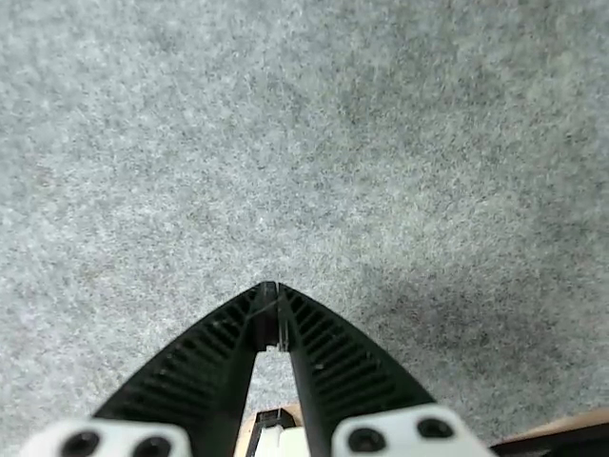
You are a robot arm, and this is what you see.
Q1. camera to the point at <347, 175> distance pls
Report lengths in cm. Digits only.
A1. 17.6

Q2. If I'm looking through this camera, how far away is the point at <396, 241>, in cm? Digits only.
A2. 18.4

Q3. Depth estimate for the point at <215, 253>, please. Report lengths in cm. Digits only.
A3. 19.0

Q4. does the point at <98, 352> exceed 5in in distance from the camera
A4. Yes.

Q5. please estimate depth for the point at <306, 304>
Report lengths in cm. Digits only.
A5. 11.7

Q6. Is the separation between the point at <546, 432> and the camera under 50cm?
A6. Yes.

